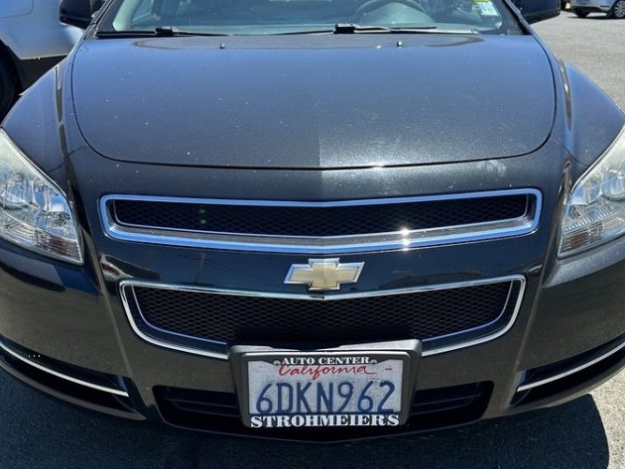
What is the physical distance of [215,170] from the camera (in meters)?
1.77

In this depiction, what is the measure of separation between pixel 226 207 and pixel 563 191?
32.2 inches

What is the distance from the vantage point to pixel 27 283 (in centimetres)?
185

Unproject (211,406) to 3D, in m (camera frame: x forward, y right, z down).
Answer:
(1.83, -0.25, 0.42)

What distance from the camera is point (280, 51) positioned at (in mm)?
2465

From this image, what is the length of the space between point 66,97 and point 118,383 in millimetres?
878

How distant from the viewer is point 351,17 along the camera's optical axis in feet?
9.61

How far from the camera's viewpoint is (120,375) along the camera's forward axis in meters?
1.83

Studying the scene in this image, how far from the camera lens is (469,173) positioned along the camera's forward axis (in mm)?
1759

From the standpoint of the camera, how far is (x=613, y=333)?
1.93 m

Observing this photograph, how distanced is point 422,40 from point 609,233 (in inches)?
43.5

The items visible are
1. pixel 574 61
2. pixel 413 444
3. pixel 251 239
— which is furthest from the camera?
pixel 574 61

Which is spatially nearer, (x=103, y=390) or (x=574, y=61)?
(x=103, y=390)

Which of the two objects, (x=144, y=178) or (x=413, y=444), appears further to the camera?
(x=413, y=444)

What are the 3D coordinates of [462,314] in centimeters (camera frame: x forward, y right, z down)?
(175, 36, 19)

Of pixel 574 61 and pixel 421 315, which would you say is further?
pixel 574 61

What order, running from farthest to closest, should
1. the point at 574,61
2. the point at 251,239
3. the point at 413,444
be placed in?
the point at 574,61
the point at 413,444
the point at 251,239

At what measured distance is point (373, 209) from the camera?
5.61 ft

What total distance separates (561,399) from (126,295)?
1136 millimetres

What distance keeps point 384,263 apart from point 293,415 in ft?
1.41

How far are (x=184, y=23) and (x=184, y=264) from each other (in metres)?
1.53

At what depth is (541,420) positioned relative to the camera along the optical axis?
240cm

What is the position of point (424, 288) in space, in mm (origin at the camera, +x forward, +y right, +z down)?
(1692, 255, 122)
